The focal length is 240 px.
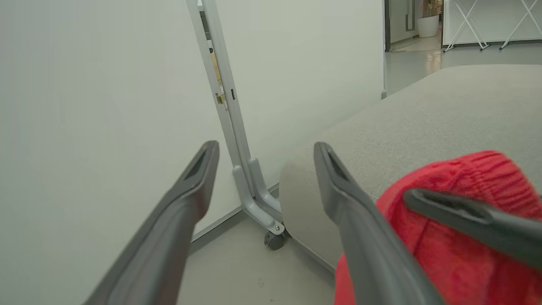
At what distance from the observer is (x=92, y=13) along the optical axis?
1.612ft

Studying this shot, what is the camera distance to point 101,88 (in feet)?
1.774

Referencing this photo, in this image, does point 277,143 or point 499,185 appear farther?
point 277,143

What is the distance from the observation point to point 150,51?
58.8 centimetres

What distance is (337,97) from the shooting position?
1.104 meters

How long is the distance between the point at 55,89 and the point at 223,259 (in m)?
0.655

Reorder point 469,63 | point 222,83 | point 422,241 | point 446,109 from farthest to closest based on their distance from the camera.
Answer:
point 469,63
point 222,83
point 446,109
point 422,241

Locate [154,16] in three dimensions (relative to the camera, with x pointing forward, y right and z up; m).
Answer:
(0.574, -0.299, 0.350)

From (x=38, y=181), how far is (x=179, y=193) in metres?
0.657

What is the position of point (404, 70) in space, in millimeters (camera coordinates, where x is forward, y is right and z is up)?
(2760, 1543, 948)

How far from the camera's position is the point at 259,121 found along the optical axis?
859mm

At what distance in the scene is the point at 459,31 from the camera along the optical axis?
3115mm

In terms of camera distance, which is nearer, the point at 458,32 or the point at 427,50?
the point at 458,32

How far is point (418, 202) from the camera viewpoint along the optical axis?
0.115 meters

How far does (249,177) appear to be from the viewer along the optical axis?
2.897ft

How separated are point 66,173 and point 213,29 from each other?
544mm

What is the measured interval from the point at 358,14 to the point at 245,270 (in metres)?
1.141

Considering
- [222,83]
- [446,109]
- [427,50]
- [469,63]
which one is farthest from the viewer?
[427,50]

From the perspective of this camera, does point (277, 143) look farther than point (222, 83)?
Yes

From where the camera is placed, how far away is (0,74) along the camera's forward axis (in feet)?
1.377

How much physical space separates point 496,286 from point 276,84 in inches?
32.58

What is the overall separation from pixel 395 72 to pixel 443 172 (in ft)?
10.083

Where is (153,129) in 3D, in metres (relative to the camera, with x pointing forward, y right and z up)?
(0.641, -0.323, 0.064)
